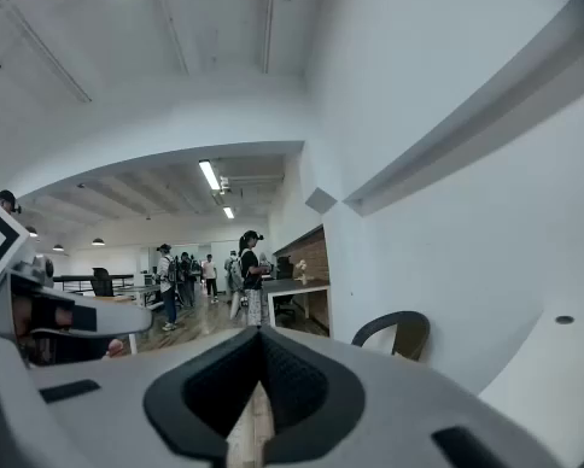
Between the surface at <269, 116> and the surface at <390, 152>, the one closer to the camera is the surface at <390, 152>.
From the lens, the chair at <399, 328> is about 1.0 meters away.
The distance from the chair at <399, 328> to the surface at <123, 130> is 3.0 meters.
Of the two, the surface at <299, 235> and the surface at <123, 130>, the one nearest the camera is the surface at <123, 130>.
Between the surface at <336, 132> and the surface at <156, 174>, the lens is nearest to the surface at <336, 132>.
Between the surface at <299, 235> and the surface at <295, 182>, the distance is 0.9 meters.
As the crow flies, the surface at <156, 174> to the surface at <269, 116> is 3.4 meters.
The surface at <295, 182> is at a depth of 3.0 meters.
